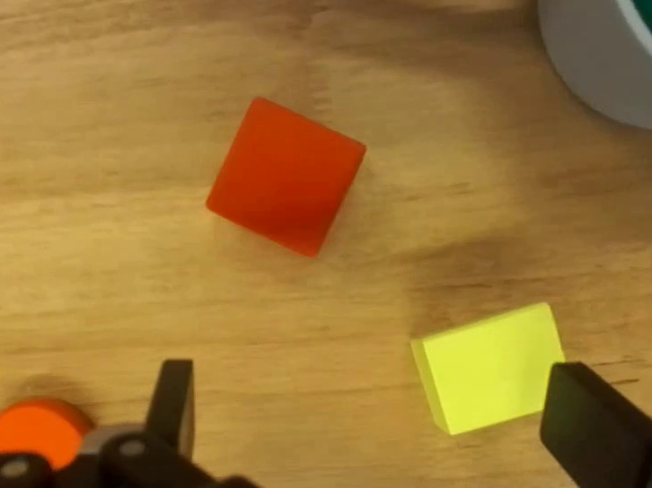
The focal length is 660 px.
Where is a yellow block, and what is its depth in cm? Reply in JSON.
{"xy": [483, 361], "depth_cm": 17.5}
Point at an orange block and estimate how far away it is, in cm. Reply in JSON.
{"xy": [292, 161], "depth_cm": 17.2}
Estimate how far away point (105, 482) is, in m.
0.11
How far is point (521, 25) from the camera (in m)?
0.19
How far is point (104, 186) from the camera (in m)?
0.20
